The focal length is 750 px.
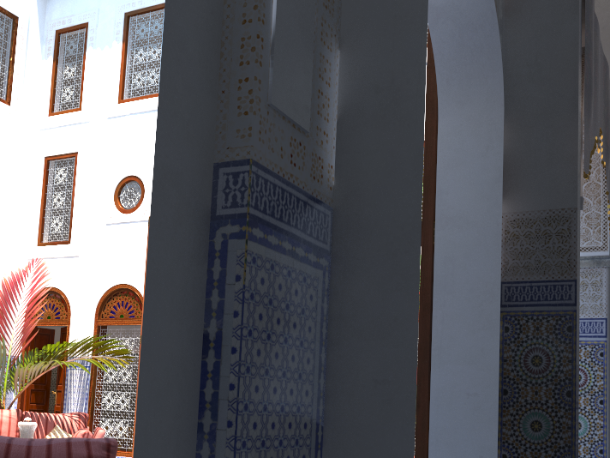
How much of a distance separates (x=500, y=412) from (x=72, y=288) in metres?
5.81

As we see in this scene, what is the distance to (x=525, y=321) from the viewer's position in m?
2.68

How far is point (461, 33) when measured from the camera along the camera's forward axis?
6.78 ft

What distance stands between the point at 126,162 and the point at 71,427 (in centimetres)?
274

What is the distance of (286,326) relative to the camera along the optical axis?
1.27 metres

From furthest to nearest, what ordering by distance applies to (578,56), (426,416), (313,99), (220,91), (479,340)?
(578,56) > (426,416) > (479,340) > (313,99) > (220,91)

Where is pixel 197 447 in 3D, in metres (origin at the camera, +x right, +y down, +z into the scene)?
(-0.17, 0.34, 1.13)

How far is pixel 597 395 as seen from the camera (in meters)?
3.50

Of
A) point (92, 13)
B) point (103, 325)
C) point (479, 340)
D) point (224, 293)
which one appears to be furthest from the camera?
point (92, 13)

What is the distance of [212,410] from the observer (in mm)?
1137

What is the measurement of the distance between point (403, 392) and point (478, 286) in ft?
2.35

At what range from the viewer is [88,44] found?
821 centimetres

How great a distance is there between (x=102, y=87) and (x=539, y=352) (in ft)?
20.9

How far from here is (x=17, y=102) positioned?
8126 mm

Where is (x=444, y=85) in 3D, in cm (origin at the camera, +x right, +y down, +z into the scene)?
(38, -39, 212)

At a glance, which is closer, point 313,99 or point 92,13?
point 313,99

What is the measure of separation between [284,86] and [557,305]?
5.60 ft

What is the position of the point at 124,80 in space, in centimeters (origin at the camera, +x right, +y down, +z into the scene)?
(-184, -150, 792)

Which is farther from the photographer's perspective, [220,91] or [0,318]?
[0,318]

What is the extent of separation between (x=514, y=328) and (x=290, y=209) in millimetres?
1632

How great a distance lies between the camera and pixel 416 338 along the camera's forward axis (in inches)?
52.5

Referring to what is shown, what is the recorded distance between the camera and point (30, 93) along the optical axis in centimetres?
830

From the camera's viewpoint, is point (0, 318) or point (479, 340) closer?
point (479, 340)
